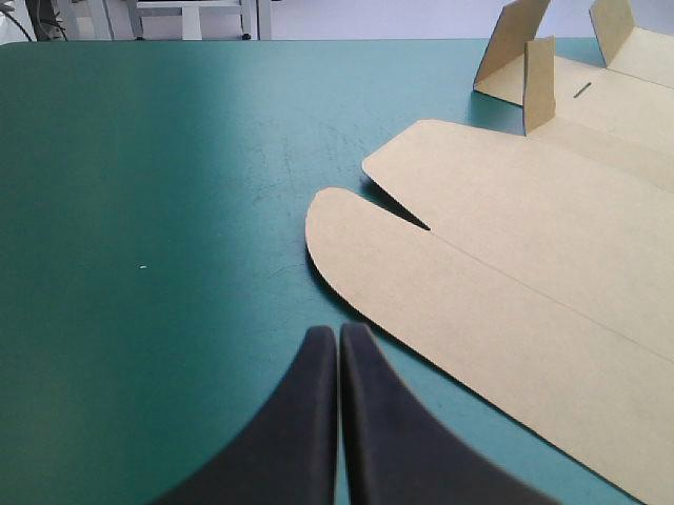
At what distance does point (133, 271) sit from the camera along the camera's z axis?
380mm

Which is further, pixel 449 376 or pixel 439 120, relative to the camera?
pixel 439 120

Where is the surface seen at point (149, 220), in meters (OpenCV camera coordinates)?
(-0.149, -0.005, 0.425)

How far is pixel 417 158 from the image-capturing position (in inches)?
20.20

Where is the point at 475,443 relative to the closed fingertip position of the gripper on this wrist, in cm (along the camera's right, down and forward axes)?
(7.7, 8.9, 17.0)

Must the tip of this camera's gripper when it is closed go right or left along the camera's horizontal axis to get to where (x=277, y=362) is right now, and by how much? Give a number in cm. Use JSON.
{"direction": "left", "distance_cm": 3.6}

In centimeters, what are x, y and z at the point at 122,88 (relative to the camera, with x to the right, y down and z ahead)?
(-24.1, -15.8, 60.2)

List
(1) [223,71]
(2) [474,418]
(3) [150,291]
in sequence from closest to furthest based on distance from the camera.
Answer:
(2) [474,418] → (3) [150,291] → (1) [223,71]

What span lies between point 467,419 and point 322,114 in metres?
0.373

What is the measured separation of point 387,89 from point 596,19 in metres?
0.296

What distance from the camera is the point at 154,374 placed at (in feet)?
1.035

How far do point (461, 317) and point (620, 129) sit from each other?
35.3 cm

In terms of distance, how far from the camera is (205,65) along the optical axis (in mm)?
663

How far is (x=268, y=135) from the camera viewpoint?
1.764ft

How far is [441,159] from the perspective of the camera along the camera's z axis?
0.515 meters

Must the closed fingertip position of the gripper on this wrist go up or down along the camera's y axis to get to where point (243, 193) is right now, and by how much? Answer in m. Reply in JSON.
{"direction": "up", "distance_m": 0.061}

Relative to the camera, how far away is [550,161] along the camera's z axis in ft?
1.697

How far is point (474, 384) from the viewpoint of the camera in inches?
12.56

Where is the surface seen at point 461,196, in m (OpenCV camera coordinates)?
(0.116, -0.027, 0.468)

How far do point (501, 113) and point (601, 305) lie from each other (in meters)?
0.291

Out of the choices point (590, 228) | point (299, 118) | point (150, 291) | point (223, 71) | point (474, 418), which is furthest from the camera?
point (223, 71)

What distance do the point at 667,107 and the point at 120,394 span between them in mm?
649

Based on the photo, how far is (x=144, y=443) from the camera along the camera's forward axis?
0.928 ft

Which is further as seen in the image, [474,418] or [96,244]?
[96,244]

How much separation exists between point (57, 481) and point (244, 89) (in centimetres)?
45.5

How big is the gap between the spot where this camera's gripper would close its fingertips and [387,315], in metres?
0.242
